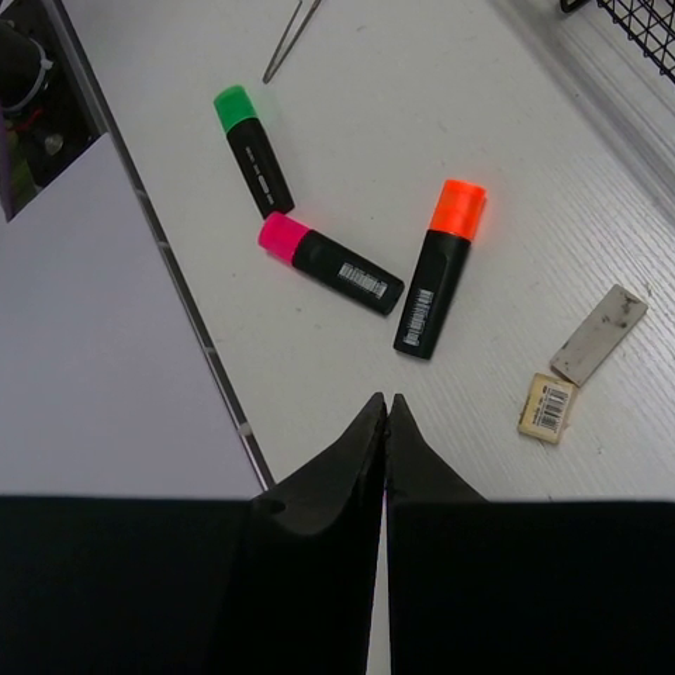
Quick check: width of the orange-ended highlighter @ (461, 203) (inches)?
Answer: I'd put it at 1.0 inches.
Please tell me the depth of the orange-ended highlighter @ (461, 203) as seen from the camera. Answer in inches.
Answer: I'd say 12.5 inches.
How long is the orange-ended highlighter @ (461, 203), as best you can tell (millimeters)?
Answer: I'd put the orange-ended highlighter @ (461, 203) at 104 millimeters.
